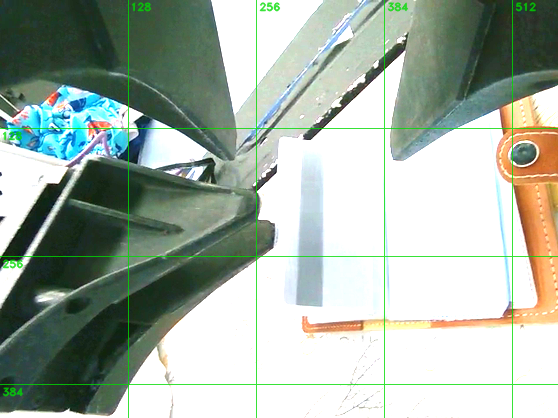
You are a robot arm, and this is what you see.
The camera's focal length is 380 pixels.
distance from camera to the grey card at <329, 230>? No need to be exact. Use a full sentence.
The z-distance from the camera to the grey card at <329, 230> is 19 centimetres.
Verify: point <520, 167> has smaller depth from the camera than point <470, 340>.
yes
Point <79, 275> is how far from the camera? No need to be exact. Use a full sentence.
The depth of point <79, 275> is 16 centimetres.
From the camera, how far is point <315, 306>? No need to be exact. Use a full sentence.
From where the picture was taken, point <315, 306> is about 17 centimetres away.
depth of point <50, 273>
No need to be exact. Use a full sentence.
The camera sees point <50, 273> at a depth of 15 centimetres.
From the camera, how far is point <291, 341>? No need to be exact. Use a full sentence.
The picture puts point <291, 341> at a depth of 26 centimetres.
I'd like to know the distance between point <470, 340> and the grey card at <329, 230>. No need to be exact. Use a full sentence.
In the real scene, point <470, 340> and the grey card at <329, 230> are separated by 8 centimetres, point to point.
